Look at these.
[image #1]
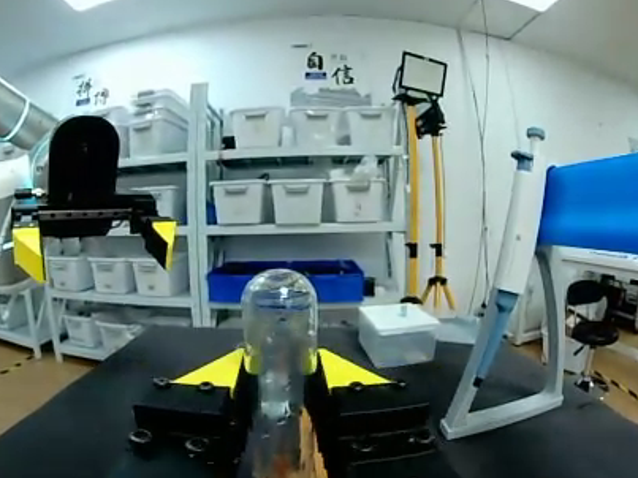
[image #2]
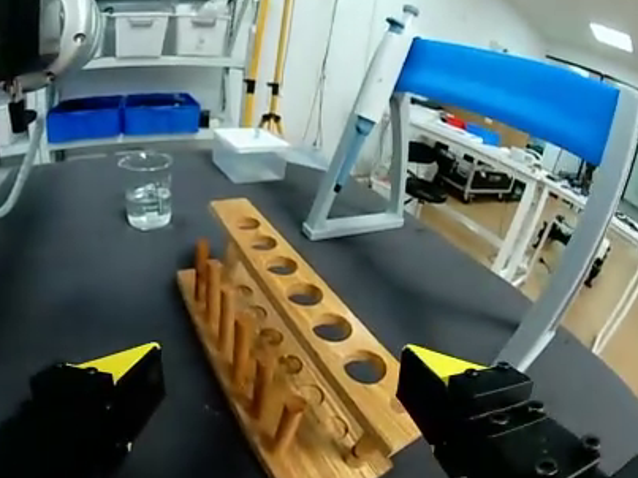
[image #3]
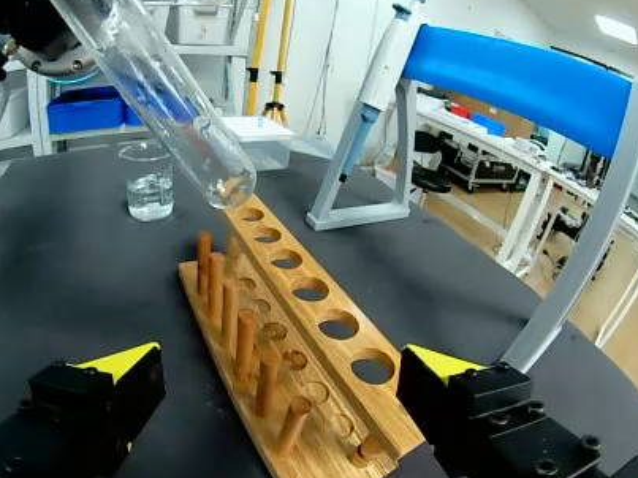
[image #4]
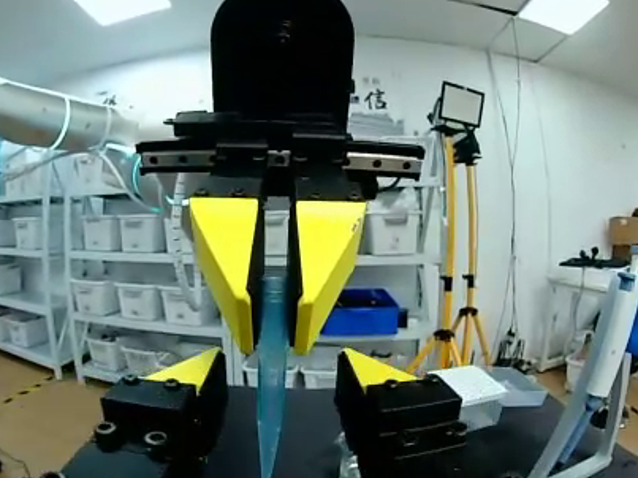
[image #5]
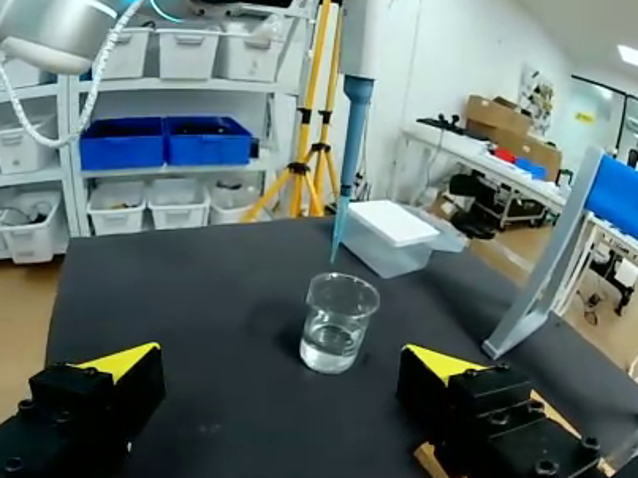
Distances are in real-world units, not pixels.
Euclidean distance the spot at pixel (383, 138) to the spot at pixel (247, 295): 8.5 ft
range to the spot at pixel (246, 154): 5.2 ft
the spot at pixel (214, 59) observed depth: 4.6 ft
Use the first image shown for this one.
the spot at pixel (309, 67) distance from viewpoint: 7.5 ft
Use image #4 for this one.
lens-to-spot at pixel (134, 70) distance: 7.5 ft
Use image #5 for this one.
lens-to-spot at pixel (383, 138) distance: 9.0 ft
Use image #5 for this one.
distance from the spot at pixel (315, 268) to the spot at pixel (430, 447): 1.0 ft
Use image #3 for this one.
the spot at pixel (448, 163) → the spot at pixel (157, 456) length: 11.5 ft
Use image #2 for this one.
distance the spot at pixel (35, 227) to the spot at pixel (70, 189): 0.4 ft
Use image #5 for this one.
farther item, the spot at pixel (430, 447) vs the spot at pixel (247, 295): the spot at pixel (247, 295)
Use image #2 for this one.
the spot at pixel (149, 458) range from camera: 0.5 ft
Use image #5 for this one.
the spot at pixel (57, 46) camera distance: 0.7 ft
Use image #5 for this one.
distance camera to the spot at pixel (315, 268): 1.6 ft
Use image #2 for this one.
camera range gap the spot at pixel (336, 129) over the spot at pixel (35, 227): 8.2 ft
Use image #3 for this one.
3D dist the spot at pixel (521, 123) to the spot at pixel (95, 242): 12.1 ft
